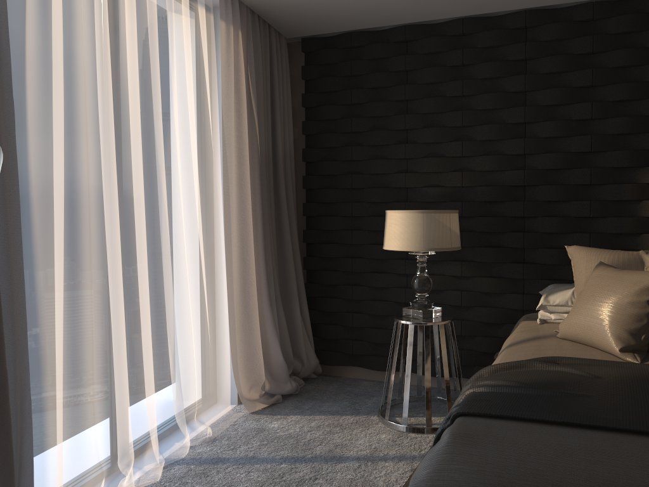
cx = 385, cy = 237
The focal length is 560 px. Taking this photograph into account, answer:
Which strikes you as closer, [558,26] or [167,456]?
[167,456]

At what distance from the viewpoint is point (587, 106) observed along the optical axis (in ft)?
11.1

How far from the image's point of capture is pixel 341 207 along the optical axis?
13.2 ft

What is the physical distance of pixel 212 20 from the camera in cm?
310

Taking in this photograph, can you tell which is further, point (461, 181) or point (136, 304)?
point (461, 181)

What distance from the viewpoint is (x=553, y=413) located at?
172cm

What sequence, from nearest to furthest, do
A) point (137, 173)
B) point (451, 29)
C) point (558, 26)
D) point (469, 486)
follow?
point (469, 486)
point (137, 173)
point (558, 26)
point (451, 29)

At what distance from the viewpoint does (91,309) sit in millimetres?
2175

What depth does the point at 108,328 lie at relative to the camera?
2.27 meters

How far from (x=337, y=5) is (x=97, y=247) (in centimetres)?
209

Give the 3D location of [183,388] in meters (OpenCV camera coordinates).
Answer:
(-1.05, 0.78, 2.88)

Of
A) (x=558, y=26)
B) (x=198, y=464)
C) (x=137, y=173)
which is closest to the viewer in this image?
(x=137, y=173)

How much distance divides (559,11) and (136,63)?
249 centimetres

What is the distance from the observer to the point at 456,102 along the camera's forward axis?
12.2 ft

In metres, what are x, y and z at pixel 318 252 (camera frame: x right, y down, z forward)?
(-0.50, 0.10, 4.10)

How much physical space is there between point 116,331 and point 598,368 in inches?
75.6

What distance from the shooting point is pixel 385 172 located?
3877mm

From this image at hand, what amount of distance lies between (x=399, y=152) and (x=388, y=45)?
2.42 feet

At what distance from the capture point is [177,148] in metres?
2.73

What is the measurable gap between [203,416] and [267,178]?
1524 mm

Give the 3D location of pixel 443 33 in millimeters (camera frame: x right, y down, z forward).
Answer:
(389, -1362, 3712)

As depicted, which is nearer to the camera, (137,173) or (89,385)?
(89,385)

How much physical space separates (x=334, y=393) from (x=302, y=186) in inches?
60.2
